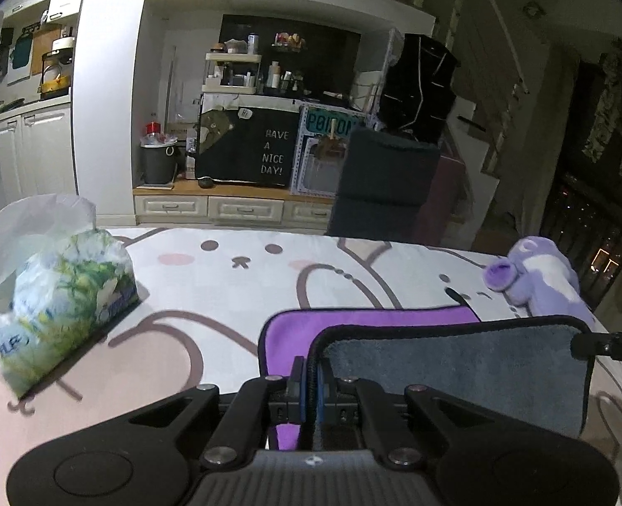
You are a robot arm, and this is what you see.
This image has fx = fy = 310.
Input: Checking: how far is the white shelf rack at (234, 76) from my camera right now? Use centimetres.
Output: about 163.3 centimeters
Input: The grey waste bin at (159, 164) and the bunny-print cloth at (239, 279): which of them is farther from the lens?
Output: the grey waste bin
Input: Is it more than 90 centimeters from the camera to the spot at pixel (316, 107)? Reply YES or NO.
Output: YES
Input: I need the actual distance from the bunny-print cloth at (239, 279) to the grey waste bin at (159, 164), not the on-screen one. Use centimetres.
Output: about 175.5 centimeters
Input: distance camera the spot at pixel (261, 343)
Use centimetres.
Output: about 28.1 centimeters
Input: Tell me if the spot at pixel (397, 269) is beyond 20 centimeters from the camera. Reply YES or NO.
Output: YES
